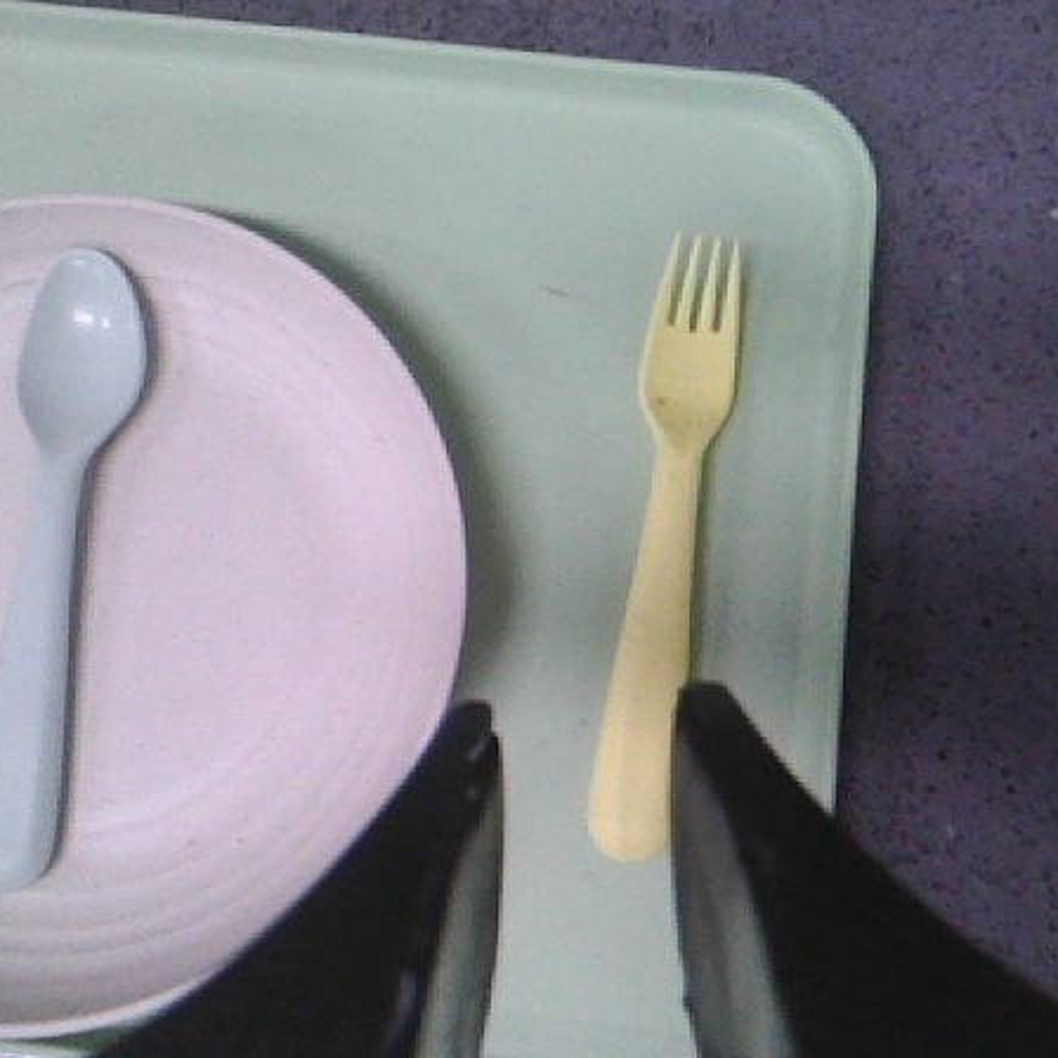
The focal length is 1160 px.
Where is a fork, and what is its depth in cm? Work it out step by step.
Location: (690, 355)
Edge pixels: (630, 861), (704, 239)
Size in pixels = sqrt((704 - 630)^2 + (861 - 239)^2) = 626 px
Real size: about 16.2 cm
Distance from the camera = focal length * real size / size in pixels = 1160 * 16.2 / 626 = 30.0 cm
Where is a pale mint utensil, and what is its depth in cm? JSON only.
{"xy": [81, 374], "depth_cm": 29.8}
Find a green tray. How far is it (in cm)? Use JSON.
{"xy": [497, 197], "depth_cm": 32.1}
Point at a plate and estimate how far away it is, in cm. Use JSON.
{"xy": [275, 579], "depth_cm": 29.6}
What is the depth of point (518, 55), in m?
0.320
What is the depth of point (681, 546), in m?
0.294
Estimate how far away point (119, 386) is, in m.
0.297
